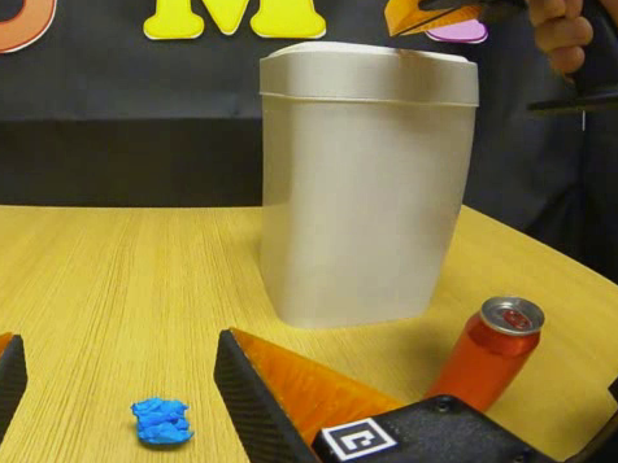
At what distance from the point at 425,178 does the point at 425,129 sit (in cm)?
4.7

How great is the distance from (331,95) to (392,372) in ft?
0.839

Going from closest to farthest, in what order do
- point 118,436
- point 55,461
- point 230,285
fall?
point 55,461, point 118,436, point 230,285

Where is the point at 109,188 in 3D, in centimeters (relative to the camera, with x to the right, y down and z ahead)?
(-33.6, -8.1, 64.1)

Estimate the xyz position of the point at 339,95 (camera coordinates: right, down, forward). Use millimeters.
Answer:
(29, -115, 308)

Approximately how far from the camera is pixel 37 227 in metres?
0.505

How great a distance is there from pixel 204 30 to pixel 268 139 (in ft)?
1.190

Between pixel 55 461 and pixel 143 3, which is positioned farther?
pixel 143 3

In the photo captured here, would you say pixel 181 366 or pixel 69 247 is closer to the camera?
pixel 181 366

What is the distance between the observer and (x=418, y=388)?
0.315 m

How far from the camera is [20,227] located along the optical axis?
494mm

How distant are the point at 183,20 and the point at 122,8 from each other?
113 mm

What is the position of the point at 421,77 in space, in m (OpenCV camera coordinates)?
(0.103, -0.132, 0.314)

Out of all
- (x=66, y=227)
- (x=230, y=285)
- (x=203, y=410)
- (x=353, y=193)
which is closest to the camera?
(x=203, y=410)

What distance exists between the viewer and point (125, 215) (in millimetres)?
605

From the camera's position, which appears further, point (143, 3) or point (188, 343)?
point (143, 3)

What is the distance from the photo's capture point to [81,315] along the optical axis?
335 millimetres

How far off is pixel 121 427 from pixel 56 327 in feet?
0.463

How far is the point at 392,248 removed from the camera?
377mm

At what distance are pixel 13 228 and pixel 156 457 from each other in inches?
18.34

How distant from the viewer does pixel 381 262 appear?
380mm

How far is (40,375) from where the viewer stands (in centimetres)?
24.7

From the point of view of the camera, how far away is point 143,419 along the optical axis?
0.217 meters
